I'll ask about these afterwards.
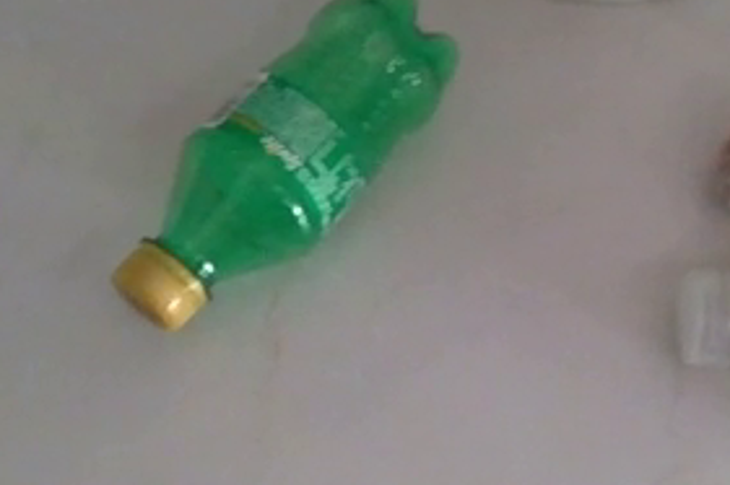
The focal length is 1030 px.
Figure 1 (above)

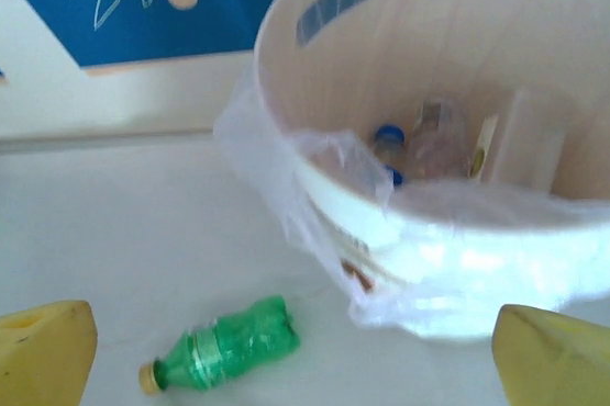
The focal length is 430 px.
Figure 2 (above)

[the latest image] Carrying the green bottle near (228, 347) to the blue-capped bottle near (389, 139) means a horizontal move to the right in the frame.
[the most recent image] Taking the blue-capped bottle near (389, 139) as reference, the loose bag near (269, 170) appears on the left side in the photo.
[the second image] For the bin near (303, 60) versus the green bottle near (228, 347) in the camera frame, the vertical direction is up.
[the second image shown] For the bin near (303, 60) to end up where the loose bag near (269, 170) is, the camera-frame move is 0.9 inches left, 3.3 inches down and 3.2 inches back.
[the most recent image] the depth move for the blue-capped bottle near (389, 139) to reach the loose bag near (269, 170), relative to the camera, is closer
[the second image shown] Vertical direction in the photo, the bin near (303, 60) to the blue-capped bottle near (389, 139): down.
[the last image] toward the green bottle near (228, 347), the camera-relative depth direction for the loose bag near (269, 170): farther
